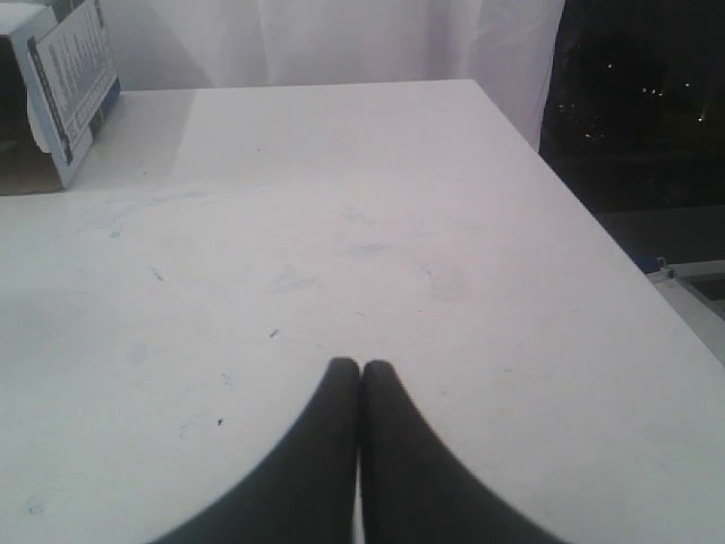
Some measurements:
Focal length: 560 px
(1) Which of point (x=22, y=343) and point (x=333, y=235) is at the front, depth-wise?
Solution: Point (x=22, y=343).
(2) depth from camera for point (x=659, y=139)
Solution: 133.8 centimeters.
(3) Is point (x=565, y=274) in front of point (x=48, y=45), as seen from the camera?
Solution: Yes.
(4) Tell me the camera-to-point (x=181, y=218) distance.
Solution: 45.3 centimeters.
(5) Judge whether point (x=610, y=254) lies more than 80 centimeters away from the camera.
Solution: No.
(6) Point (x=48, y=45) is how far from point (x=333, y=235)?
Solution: 27.7 centimeters.
